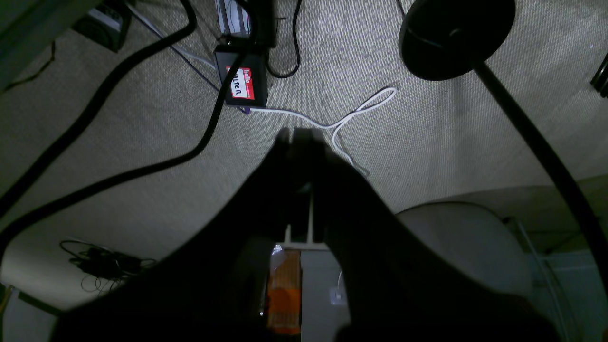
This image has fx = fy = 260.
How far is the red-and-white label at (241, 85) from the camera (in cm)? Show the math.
True size ≈ 6.6 cm
Edges: (239, 68), (243, 98)
Apparent size = √((243 - 239)² + (98 - 68)²) = 30 px
Depth = focal length · true size / apparent size = 260 · 6.6 / 30 = 57.2 cm
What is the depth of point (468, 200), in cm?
107.7
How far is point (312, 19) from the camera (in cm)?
53.8
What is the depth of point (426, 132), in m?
0.783
